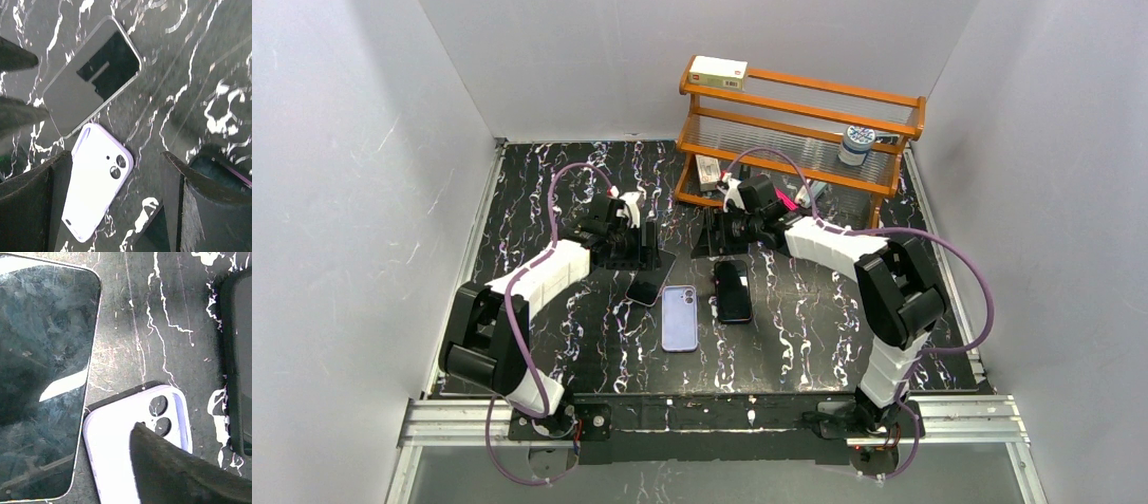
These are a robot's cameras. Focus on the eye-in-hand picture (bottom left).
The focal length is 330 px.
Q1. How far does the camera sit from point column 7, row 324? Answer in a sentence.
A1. It's about 179 millimeters away.

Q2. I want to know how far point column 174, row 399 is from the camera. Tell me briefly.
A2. Roughly 251 millimeters.

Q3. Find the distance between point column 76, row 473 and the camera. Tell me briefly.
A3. Approximately 226 millimeters.

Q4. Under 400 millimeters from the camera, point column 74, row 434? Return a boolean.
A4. true

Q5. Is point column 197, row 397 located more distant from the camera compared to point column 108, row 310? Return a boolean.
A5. true

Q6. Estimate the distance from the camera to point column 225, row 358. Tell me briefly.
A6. Around 263 millimeters.

